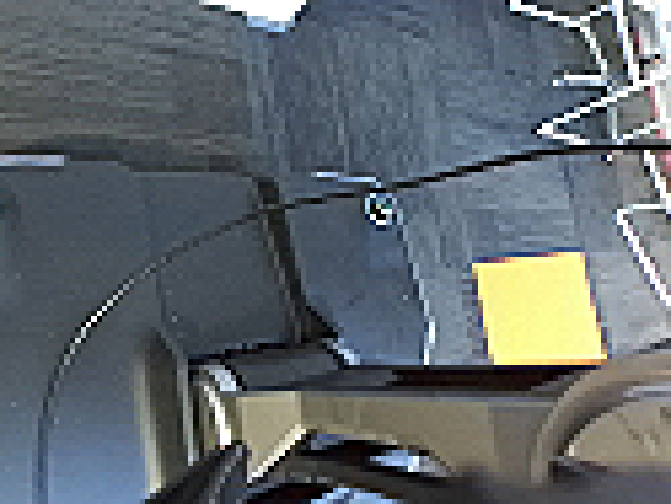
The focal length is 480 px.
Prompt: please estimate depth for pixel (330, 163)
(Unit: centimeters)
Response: I'd say 112.0cm.

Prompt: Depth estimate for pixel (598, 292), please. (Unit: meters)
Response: Its depth is about 1.751m.

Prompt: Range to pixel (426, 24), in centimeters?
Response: Estimated at 146.3cm.

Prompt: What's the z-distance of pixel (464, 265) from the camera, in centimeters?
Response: That's 133.2cm.

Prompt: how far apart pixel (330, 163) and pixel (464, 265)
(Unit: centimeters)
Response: I get 48.3cm.

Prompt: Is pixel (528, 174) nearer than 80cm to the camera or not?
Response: no

